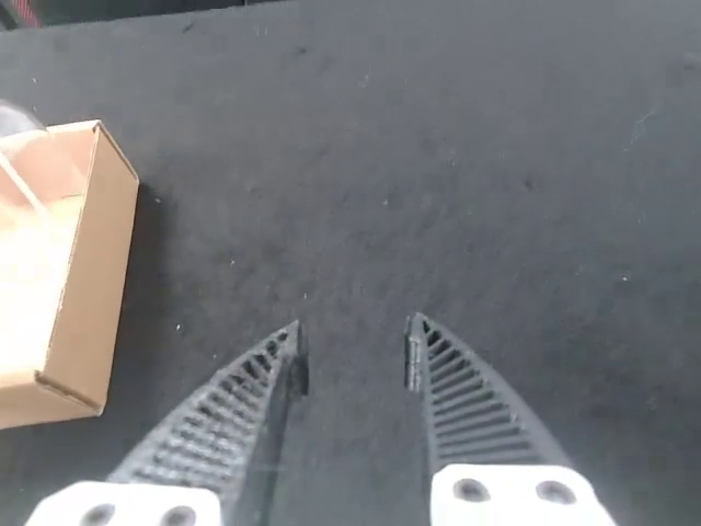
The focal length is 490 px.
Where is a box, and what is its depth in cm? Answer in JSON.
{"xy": [93, 241], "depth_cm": 24.7}
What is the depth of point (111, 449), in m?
0.228
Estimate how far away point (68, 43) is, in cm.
39.6
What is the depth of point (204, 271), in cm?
27.1
